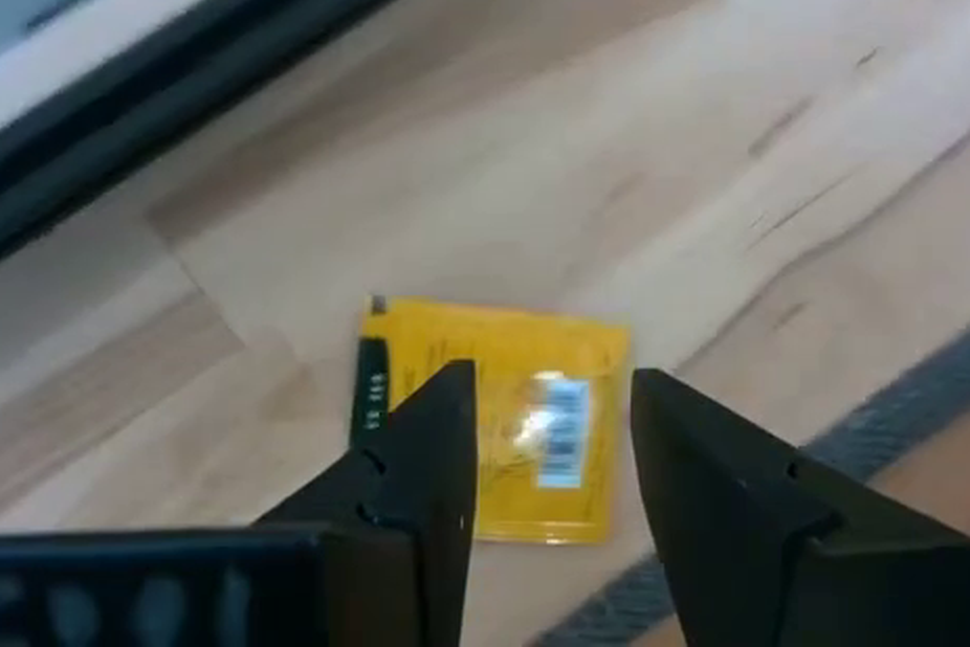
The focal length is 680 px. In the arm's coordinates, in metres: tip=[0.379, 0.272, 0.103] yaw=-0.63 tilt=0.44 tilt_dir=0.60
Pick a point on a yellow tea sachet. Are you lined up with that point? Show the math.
Yellow tea sachet: at (549, 361)
Where the gripper would land: (496, 363)
Offset right in the picture ≈ 0.014 m
Offset up in the picture ≈ 0.001 m
Picture right, in the arm's axes = (cos(yaw), sin(yaw)) = (cos(-0.63), sin(-0.63)) = (0.808, -0.589)
Picture up, in the arm's axes = (-sin(yaw), cos(yaw)) = (0.589, 0.808)
Move = offset right * picture right + offset up * picture up = 0.014 * (0.808, -0.589) + 0.001 * (0.589, 0.808) = (0.012, -0.007) m
Target = tip + move = (0.379, 0.272) + (0.012, -0.007) = (0.391, 0.265) m
Length of the move = sqrt(0.012^2 + (-0.007)^2) = 0.014 m
Lined up (within 0.02 m)? 0.014 < 0.02, so yes
